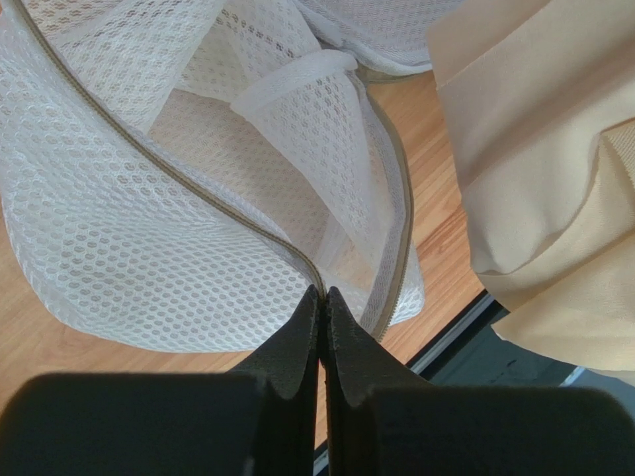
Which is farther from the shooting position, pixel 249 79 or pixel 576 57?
pixel 249 79

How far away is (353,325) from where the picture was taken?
0.107 meters

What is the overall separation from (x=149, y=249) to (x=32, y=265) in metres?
0.043

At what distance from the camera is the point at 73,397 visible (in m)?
0.033

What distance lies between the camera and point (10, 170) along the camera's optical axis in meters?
0.154

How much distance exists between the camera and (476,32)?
105 millimetres

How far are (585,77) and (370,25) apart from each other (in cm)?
15.8

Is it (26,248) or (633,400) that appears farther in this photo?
(633,400)

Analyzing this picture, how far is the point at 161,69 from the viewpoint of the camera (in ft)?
0.546

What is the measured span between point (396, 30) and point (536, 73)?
6.11 inches

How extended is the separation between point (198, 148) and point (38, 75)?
7.8 cm

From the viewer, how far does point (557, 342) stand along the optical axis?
4.61 inches

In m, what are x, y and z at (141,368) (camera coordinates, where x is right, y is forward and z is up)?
(-0.095, 0.232, -0.071)

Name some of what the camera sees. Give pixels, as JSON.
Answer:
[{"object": "mesh", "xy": [134, 229]}]

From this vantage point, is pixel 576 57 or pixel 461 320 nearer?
pixel 576 57

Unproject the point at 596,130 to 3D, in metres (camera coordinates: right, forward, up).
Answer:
(0.060, 0.091, 0.023)

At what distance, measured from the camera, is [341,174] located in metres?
0.174

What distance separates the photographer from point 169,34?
0.534 ft
